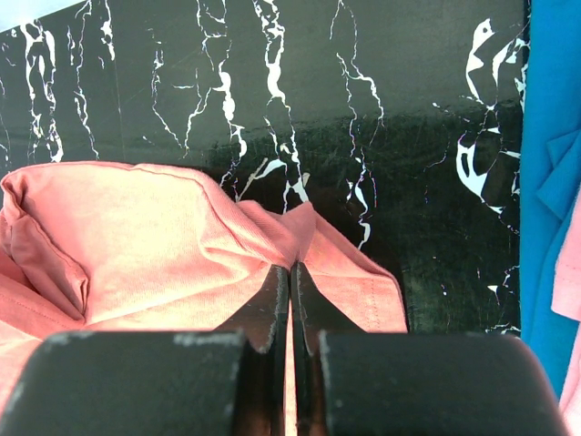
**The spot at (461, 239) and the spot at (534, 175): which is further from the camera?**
It would be the spot at (461, 239).

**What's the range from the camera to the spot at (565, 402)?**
I'd estimate 151 mm.

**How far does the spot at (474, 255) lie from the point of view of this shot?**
172 mm.

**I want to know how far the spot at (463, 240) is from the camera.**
The camera is 173 mm from the spot at (463, 240).

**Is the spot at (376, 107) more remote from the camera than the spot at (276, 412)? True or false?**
true

